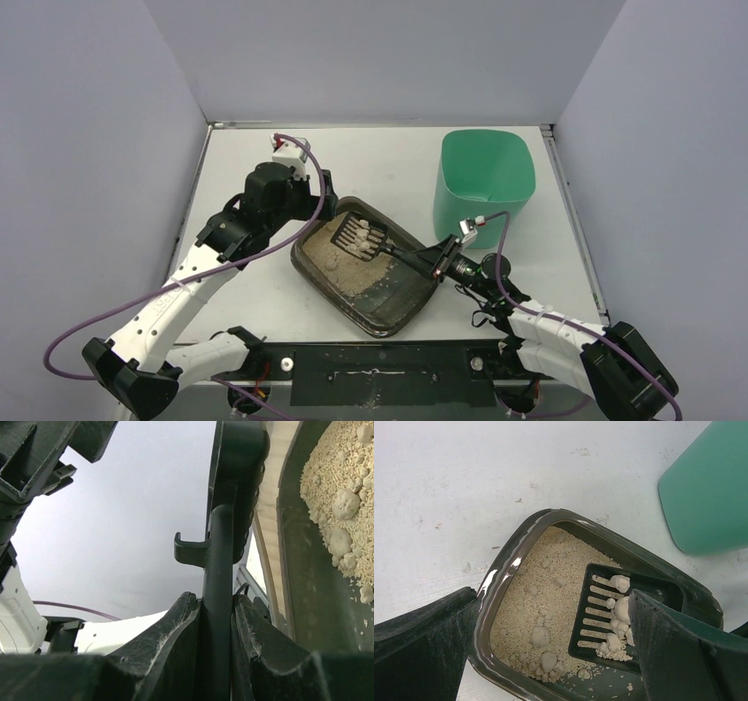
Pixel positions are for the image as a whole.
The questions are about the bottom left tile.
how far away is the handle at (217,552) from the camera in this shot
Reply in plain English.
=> Relative to the camera, the handle at (217,552) sits at a depth of 15 cm.
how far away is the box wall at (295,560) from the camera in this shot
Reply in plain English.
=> Relative to the camera, the box wall at (295,560) sits at a depth of 35 cm.
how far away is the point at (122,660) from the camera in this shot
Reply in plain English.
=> Relative to the camera, the point at (122,660) sits at a depth of 7 cm.
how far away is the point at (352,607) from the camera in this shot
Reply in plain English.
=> Relative to the camera, the point at (352,607) sits at a depth of 30 cm.
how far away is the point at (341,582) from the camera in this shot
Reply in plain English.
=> Relative to the camera, the point at (341,582) sits at a depth of 32 cm.
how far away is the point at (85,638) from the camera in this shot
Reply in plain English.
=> Relative to the camera, the point at (85,638) sits at a depth of 56 cm.
